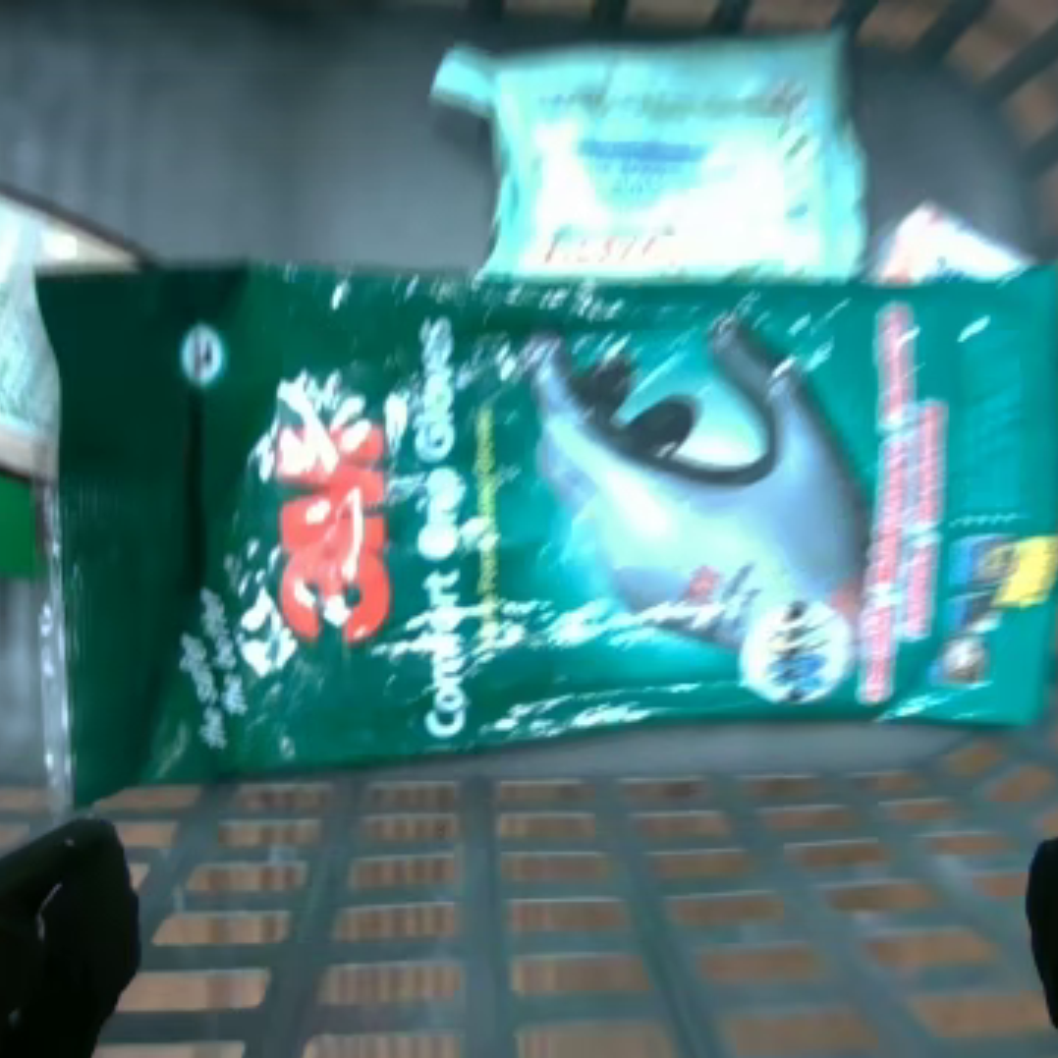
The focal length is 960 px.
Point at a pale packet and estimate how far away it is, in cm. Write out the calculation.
Pixel: (667, 148)
Opposite edges: (500, 172), (862, 154)
Apparent size = sqrt((862 - 500)^2 + (172 - 154)^2) = 362 px
True size: about 11.1 cm
Depth = focal length * true size / apparent size = 960 * 11.1 / 362 = 29.4 cm
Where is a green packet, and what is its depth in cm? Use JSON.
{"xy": [570, 531], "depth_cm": 26.8}
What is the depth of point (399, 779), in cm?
27.0
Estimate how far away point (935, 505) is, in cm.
27.7
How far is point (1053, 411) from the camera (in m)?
0.282
